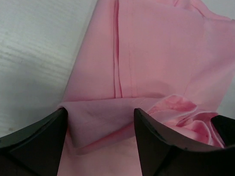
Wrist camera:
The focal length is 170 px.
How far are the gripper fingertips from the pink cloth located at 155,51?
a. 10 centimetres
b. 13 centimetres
a.

